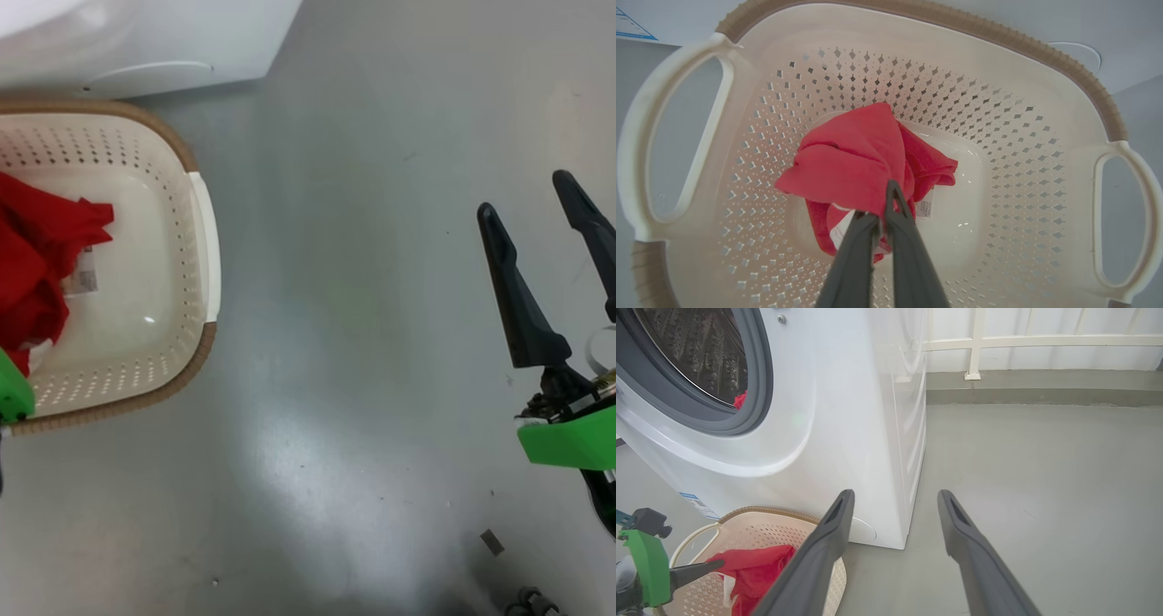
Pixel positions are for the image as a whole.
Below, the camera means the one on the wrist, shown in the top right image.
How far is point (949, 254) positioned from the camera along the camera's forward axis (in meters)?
0.227

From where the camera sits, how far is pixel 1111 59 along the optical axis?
180mm

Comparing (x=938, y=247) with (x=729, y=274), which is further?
(x=938, y=247)

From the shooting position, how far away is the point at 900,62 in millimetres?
181

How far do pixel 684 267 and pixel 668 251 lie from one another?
1.5 centimetres

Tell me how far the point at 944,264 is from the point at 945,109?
16.9 cm

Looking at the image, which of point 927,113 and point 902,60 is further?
point 927,113

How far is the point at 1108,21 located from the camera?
143mm

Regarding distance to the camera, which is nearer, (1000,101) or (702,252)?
(702,252)

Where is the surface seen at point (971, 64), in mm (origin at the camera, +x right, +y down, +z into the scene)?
(66, -68, 167)

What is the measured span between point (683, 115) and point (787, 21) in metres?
0.200

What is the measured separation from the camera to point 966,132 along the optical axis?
0.235 m

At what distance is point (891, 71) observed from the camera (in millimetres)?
192

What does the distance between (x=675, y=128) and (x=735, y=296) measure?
21.0cm

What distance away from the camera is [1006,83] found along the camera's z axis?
170 millimetres

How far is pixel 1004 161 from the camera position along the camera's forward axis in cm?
20.2

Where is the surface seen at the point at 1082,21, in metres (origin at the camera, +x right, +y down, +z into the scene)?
(0.145, -0.095, 0.147)

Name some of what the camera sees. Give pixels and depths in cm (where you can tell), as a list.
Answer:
- red clothes [851,163]
- basket [1000,171]: 20.6 cm
